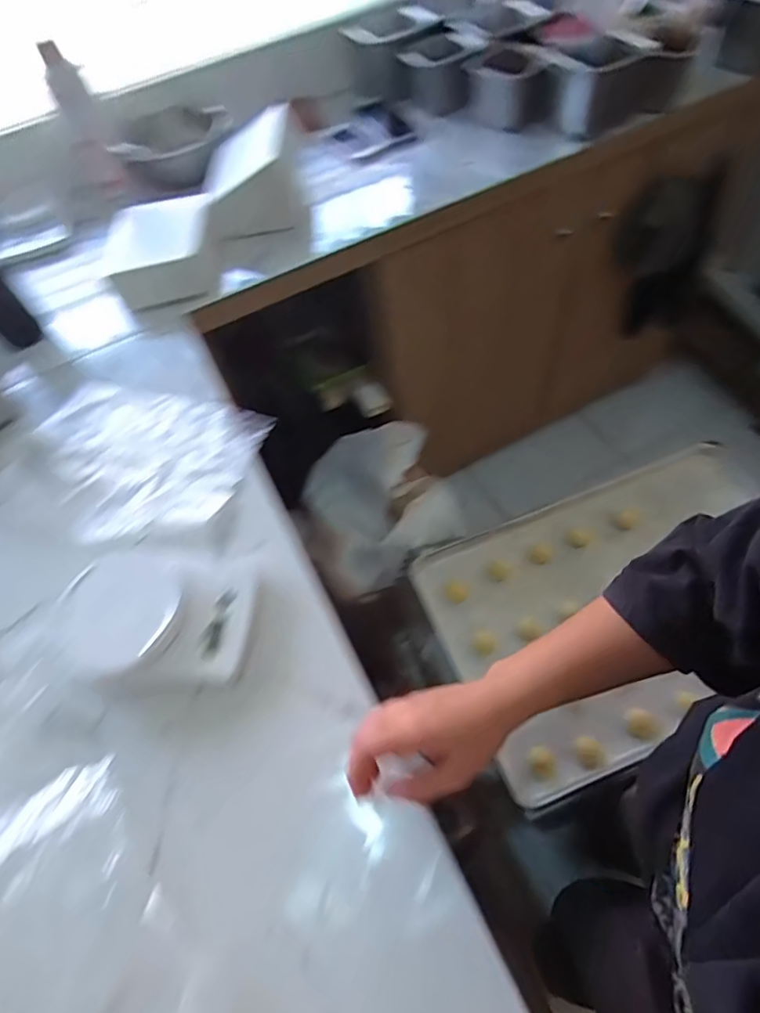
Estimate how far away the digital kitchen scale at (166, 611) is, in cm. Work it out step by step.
Endpoints: (52, 619), (253, 619)
True size ≈ 19.6 cm
Size in pixels = 253 - 52 = 201 px
Focal length ≈ 530 px
Depth = focal length · true size / size in pixels = 530 · 19.6 / 201 = 51.7 cm
